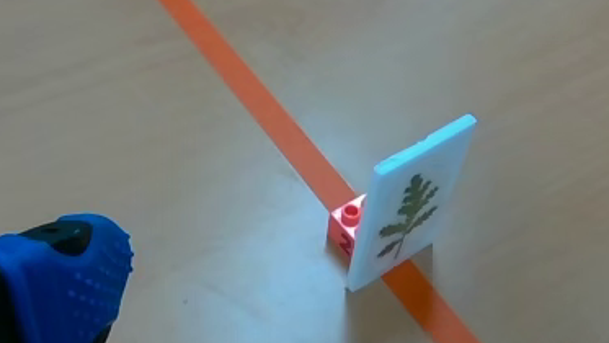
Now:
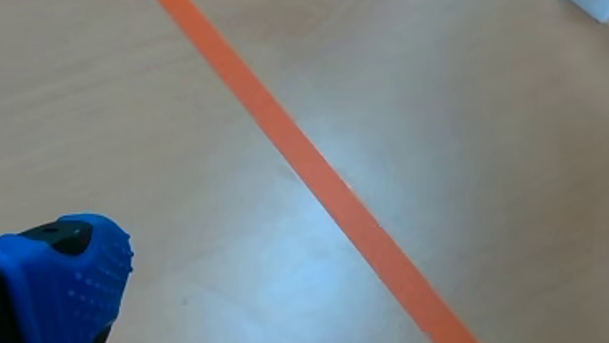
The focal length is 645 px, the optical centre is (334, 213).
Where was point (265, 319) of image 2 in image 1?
[265, 318]
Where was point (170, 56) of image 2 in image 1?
[171, 55]
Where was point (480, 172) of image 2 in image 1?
[481, 172]
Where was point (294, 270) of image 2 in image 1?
[295, 269]
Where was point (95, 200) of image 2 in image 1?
[93, 200]
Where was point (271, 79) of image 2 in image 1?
[272, 78]
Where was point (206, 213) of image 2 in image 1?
[207, 212]
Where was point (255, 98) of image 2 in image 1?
[255, 98]
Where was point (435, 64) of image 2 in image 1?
[435, 64]
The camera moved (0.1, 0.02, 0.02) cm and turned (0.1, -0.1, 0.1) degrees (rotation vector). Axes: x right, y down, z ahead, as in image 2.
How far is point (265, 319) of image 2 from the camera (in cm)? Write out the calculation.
Same point in image 1: (265, 318)
Lens distortion: small
Corrected for the turn = (265, 318) rotated by (-0.1, 0.1, -0.1) degrees = (266, 319)
Disparity in x = 266 - 265 = 1 px, too small to triangulate
Depth ≈ 30.9 cm
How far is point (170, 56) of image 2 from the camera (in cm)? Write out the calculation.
Same point in image 1: (171, 55)
Lens distortion: small
Corrected for the turn = (171, 55) rotated by (-0.1, 0.1, -0.1) degrees = (172, 57)
Disparity in x = 172 - 170 = 2 px, too small to triangulate
Depth ≈ 40.5 cm
